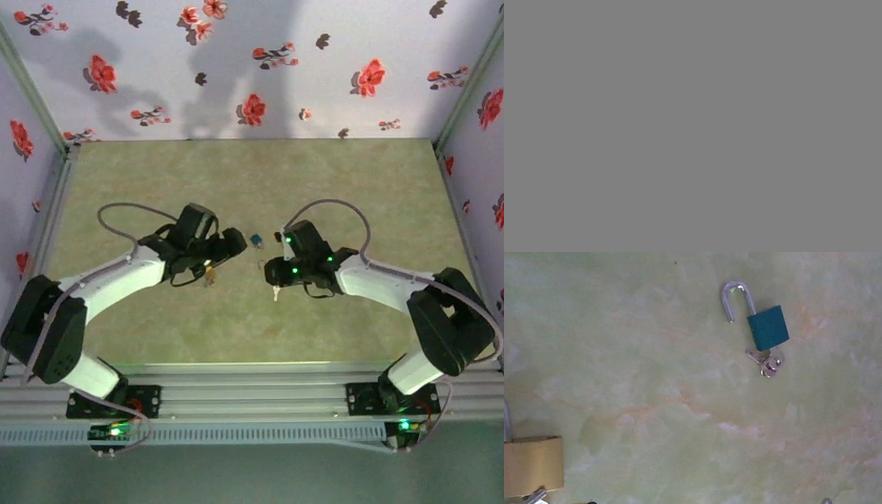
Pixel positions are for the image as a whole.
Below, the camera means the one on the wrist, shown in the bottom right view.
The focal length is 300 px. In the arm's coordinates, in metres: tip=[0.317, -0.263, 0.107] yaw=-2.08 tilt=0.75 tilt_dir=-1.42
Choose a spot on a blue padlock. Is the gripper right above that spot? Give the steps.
Blue padlock: pixel (767, 326)
Spot straight below the gripper: (636, 448)
Offset right in the picture ≈ 0.085 m
Offset up in the picture ≈ 0.074 m
Picture right, in the arm's axes = (cos(yaw), sin(yaw)) = (cos(-2.08), sin(-2.08)) = (-0.487, -0.873)
Picture up, in the arm's axes = (-sin(yaw), cos(yaw)) = (0.873, -0.487)
Move = offset right * picture right + offset up * picture up = 0.085 * (-0.487, -0.873) + 0.074 * (0.873, -0.487) = (0.023, -0.110) m
Target = tip + move = (0.317, -0.263) + (0.023, -0.110) = (0.340, -0.373) m
Distance to move = sqrt(0.023^2 + (-0.110)^2) = 0.112 m
Lined up (within 0.02 m)? 0.112 >= 0.02, so no
